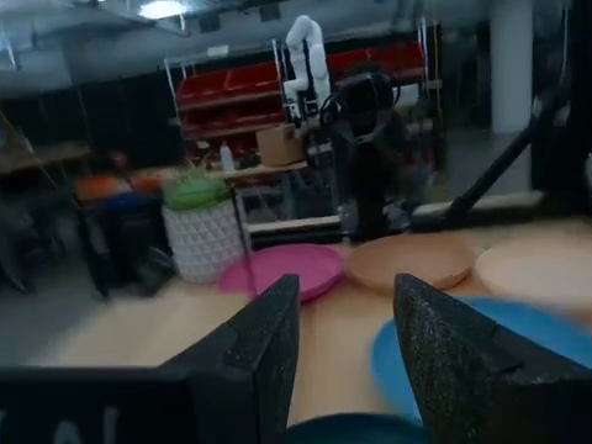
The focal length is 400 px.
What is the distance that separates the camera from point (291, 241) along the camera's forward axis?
2.482 feet

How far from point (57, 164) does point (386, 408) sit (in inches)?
153.45

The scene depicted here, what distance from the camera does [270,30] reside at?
13.676ft

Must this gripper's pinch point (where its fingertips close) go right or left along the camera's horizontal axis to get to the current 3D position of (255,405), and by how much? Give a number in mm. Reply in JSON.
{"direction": "left", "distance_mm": 22}

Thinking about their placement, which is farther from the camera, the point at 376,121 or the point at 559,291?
the point at 376,121

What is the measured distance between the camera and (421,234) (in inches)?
26.69

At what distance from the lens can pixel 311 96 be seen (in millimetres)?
2501

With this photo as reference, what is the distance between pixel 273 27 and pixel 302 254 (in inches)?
160.82

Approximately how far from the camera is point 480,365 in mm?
61

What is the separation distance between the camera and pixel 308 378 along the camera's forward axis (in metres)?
0.380

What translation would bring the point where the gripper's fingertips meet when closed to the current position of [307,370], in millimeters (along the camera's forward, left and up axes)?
(281, 4, -126)

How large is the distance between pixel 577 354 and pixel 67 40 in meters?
4.778

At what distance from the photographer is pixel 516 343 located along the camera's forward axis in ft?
0.214

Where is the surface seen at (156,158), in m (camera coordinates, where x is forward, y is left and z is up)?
(3.970, 1.359, 0.618)

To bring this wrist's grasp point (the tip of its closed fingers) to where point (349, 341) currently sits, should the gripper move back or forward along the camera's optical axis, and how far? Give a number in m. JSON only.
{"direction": "forward", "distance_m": 0.318}

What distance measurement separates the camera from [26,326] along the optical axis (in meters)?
2.535

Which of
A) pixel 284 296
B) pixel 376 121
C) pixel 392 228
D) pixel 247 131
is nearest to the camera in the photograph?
pixel 284 296

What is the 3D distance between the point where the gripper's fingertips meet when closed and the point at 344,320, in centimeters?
37.6

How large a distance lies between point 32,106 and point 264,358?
4856 millimetres

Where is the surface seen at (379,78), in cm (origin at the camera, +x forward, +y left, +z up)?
(54.5, -11.5, 19.8)

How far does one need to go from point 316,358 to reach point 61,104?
449.0 cm

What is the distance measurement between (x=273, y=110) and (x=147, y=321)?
10.367 ft

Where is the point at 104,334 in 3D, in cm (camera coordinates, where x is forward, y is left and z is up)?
(51.2, 24.1, -14.2)

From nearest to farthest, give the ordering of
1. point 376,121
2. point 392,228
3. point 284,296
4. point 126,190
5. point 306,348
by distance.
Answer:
point 284,296 → point 306,348 → point 376,121 → point 392,228 → point 126,190

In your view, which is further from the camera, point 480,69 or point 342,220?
point 480,69

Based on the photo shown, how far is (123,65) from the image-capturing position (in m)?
4.065
